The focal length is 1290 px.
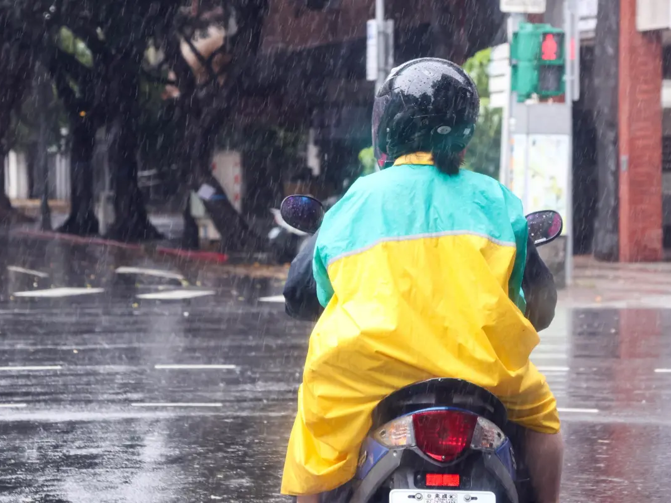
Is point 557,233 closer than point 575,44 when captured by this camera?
Yes

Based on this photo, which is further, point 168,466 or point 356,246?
point 168,466

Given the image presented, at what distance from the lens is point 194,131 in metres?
26.9

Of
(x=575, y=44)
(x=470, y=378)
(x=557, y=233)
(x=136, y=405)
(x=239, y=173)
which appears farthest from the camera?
(x=239, y=173)

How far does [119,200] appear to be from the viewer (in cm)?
3171

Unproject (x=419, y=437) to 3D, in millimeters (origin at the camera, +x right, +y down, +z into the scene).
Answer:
(204, 453, 3138)

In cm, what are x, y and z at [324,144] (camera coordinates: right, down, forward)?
(-27, -269, 3238)

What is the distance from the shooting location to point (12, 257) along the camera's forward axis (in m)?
25.5

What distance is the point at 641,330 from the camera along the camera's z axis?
43.2 ft

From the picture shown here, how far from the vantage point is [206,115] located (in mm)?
27019

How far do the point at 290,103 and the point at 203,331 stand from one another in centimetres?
1760

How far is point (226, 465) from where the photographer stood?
6.85 m

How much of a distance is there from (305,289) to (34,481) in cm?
333

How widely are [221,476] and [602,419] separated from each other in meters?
2.76

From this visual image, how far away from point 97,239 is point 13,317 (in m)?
17.0

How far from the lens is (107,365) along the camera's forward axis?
1067cm

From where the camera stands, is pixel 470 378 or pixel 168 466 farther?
pixel 168 466

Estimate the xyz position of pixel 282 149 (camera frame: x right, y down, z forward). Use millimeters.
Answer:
(-1266, -2406, 30564)

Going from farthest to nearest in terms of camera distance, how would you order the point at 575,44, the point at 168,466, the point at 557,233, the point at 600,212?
the point at 600,212
the point at 575,44
the point at 168,466
the point at 557,233

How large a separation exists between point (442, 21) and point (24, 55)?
35.4ft

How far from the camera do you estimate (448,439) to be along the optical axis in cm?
312

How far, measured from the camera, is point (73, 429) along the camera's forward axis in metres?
7.89

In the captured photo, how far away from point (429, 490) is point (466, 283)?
0.52 metres
